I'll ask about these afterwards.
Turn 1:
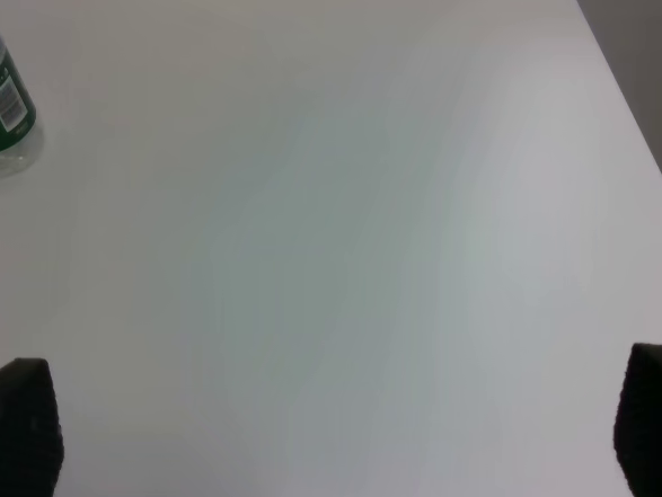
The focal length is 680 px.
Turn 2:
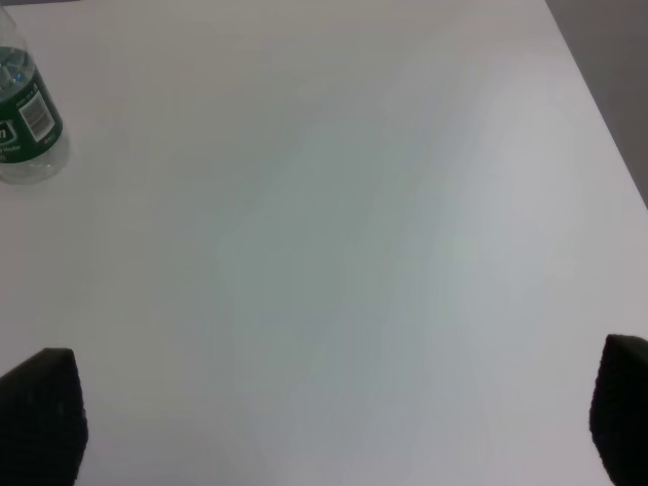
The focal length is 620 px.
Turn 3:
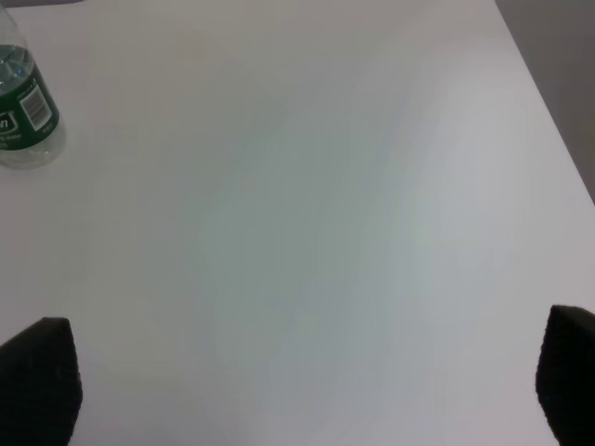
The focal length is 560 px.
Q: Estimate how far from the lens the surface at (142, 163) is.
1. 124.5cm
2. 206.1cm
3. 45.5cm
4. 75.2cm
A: 3
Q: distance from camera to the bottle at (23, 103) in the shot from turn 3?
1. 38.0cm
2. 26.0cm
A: 1
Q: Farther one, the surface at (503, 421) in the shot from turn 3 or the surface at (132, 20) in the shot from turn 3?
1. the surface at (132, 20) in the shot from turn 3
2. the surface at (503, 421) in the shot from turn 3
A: 1
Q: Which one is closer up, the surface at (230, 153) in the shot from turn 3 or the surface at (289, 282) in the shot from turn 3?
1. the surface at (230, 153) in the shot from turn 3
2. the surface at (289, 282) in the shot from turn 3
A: 2
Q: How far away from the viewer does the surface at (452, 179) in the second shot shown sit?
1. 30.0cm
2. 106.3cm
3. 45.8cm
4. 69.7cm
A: 3
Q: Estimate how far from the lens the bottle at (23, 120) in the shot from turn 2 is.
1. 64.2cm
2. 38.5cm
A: 2
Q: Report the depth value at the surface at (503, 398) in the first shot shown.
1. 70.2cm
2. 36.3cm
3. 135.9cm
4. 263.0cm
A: 2
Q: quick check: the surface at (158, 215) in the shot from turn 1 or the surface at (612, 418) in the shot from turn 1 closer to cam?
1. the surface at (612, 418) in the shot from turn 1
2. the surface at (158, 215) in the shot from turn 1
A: 1
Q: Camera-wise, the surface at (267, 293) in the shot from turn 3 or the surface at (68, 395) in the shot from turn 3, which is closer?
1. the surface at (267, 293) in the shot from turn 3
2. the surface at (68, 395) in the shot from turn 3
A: 2
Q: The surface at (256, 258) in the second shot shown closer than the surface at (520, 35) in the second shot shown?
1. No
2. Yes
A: 2
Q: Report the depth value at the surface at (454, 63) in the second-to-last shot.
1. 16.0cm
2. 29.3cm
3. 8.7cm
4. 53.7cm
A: 4
